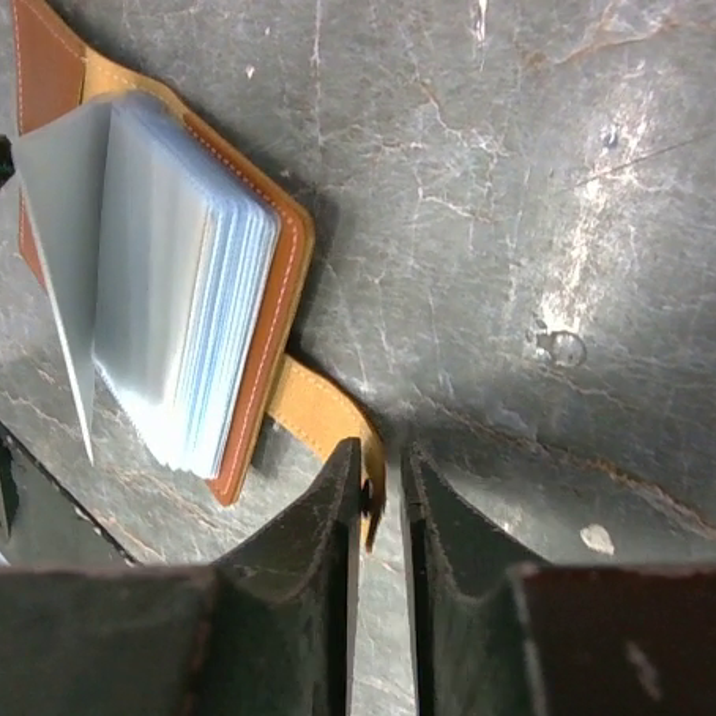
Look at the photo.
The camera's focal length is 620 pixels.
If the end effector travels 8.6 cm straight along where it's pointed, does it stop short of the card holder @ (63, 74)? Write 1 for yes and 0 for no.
1

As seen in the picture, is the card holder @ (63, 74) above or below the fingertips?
above

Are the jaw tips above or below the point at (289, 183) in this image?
below

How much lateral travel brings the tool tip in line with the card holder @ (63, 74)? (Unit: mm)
left: 97

